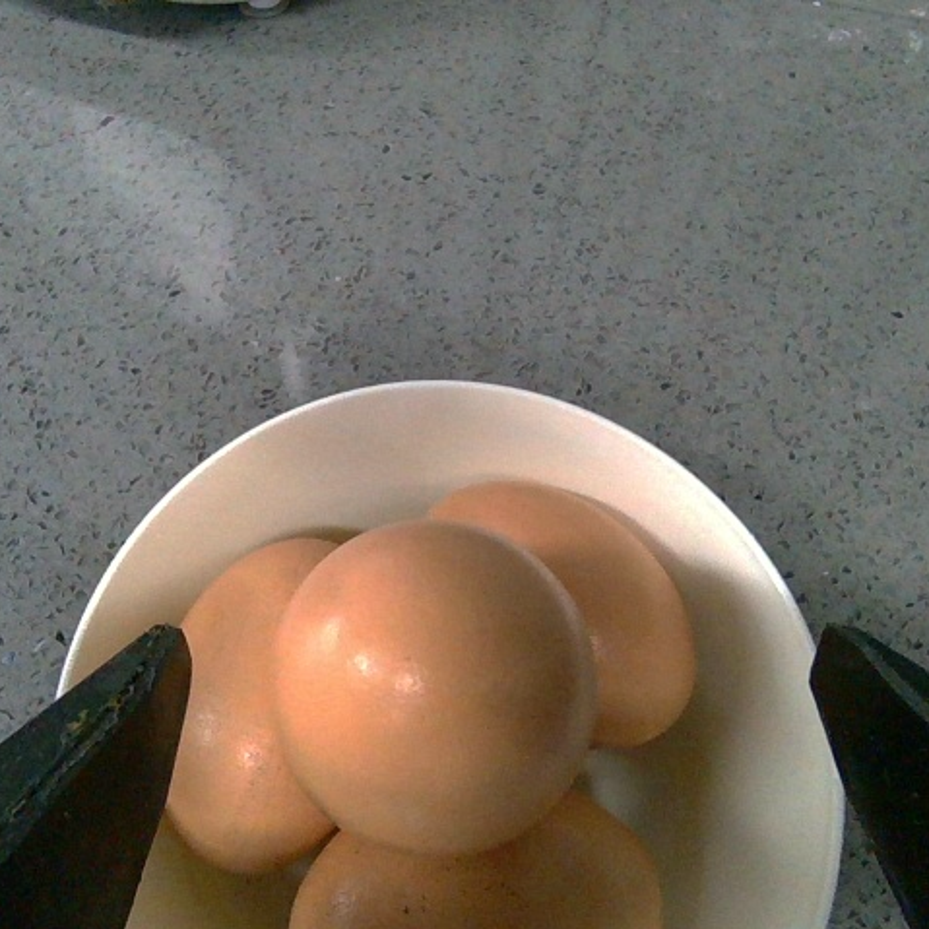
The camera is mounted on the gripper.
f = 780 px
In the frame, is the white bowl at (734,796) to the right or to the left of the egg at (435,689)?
Right.
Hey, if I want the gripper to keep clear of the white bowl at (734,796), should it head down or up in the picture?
Up.
